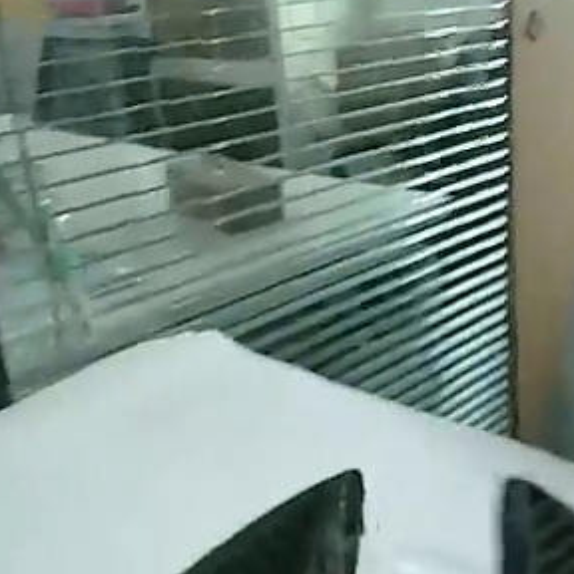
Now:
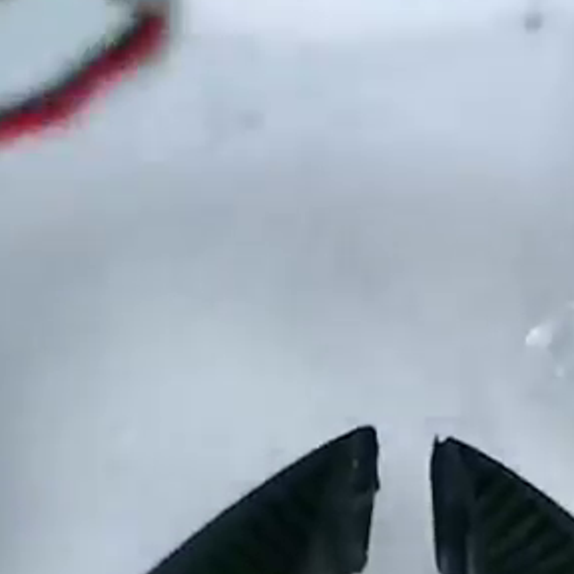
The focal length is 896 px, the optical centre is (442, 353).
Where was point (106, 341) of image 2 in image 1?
out of view
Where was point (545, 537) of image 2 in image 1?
on the gripper
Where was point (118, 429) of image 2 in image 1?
out of view
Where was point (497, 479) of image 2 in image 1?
on the gripper
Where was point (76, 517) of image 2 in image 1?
out of view
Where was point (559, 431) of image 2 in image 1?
out of view
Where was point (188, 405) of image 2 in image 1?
out of view
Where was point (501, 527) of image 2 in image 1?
on the gripper
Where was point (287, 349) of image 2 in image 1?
out of view
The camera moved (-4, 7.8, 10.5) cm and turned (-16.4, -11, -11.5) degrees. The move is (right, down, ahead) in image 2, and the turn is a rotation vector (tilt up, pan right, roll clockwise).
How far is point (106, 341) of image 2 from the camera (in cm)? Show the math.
In image 1: out of view, so can't triangulate
Depth by eye ≈ 28.2 cm
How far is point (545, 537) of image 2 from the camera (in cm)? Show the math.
In image 1: it moves with the camera, so can't triangulate
Depth by eye ≈ 11.3 cm
